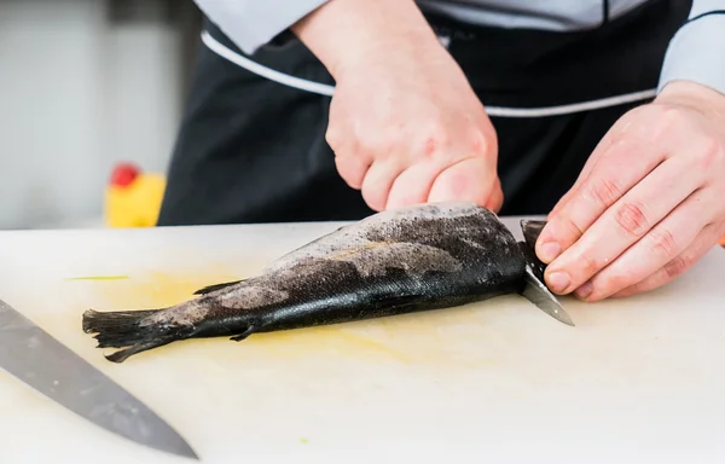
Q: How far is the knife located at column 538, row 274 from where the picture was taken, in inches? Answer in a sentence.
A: From where the picture was taken, the knife located at column 538, row 274 is about 28.6 inches away.
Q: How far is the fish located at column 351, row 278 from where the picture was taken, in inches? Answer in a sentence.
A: From where the picture was taken, the fish located at column 351, row 278 is about 26.3 inches away.
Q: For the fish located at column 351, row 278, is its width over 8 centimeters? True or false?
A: false
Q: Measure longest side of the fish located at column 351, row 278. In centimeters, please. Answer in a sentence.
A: The span of the fish located at column 351, row 278 along its longest direction is 25.3 centimeters.
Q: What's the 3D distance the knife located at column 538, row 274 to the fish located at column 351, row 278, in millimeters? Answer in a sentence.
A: Going straight from the knife located at column 538, row 274 to the fish located at column 351, row 278 covers 123 millimeters.
